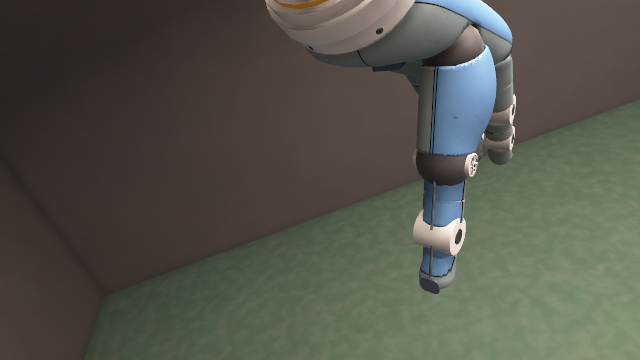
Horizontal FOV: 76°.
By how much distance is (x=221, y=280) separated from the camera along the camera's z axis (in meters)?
1.800

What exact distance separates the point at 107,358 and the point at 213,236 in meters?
0.630

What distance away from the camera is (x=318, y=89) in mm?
1724

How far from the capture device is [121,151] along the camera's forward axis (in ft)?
5.406

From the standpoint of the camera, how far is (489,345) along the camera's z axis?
122.5 cm

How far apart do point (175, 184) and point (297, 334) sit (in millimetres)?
817

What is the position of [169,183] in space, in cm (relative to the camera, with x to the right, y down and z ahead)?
(-64.2, 1.5, 175.5)

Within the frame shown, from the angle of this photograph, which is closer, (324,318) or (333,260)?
(324,318)

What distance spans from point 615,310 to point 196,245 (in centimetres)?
161.5

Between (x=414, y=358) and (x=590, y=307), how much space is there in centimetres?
55.3

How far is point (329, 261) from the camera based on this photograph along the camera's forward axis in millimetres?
1721

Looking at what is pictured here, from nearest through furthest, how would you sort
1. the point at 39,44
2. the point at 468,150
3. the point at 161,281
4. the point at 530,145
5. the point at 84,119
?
the point at 468,150, the point at 39,44, the point at 84,119, the point at 161,281, the point at 530,145

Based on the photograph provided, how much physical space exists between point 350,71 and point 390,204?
647 mm

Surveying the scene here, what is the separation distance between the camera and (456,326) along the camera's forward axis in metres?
1.308

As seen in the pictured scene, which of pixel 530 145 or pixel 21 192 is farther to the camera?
pixel 530 145

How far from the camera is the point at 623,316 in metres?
1.193

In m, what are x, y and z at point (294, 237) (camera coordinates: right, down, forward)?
(-0.119, 0.269, 1.925)

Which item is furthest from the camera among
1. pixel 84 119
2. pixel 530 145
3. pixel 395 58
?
pixel 530 145

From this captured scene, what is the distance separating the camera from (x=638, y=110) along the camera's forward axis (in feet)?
6.785

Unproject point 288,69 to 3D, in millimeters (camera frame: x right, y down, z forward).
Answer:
(-127, -445, 1658)

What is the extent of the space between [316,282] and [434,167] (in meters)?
1.425

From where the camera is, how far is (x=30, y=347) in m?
1.361
